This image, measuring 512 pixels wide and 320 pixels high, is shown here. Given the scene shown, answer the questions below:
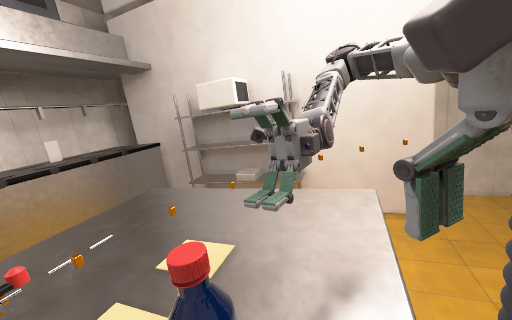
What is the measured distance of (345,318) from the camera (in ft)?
1.160

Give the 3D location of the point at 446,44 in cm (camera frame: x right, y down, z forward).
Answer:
(6.4, -3.9, 7.4)

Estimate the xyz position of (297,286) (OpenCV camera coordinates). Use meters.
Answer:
(0.080, 0.243, 0.429)

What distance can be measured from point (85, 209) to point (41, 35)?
1693 mm

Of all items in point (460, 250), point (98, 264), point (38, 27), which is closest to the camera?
point (98, 264)

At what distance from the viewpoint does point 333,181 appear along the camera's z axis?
7.716 ft

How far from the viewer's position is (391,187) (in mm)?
2161

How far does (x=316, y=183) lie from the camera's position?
2.425 m

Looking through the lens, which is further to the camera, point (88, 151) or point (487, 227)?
point (88, 151)

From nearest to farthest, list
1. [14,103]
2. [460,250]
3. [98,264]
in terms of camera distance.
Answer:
[98,264] → [460,250] → [14,103]

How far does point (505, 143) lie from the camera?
2.166 m

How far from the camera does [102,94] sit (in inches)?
137.27

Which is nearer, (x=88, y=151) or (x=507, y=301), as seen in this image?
(x=507, y=301)

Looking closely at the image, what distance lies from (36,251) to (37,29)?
2.422m

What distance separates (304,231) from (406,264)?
56.70 inches

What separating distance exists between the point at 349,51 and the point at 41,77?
3724 millimetres

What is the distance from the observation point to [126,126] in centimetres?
383.8

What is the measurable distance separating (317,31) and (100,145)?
3.392 meters

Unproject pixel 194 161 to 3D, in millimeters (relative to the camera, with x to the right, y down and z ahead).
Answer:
(-816, 20, 2961)

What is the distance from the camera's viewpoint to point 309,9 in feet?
6.670

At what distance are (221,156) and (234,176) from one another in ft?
1.079

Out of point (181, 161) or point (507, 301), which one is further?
point (181, 161)

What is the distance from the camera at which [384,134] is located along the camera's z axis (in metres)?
2.068
